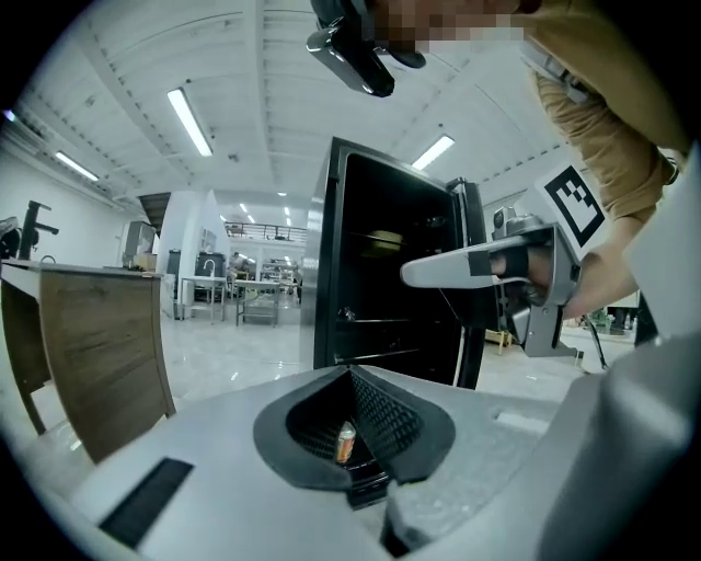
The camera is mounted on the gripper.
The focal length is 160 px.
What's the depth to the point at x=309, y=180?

226.0 cm

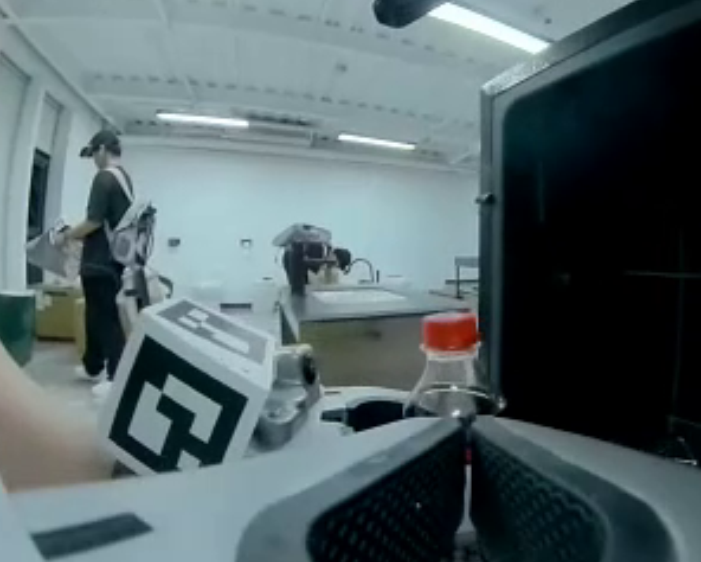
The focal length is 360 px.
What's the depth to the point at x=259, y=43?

319.1 cm

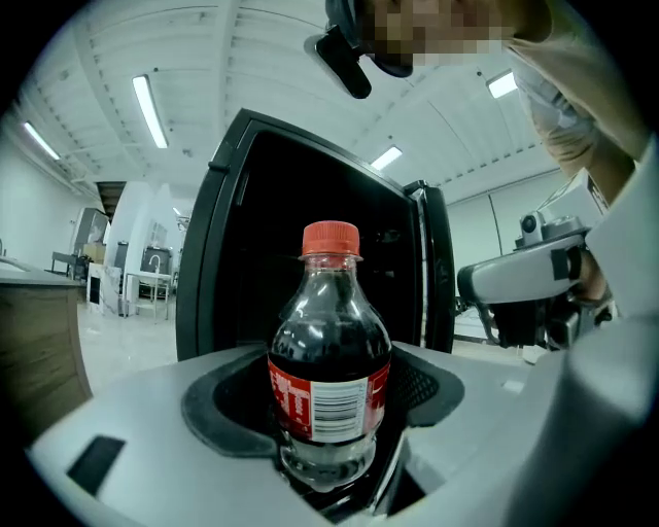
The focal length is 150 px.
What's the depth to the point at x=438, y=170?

203.9 cm

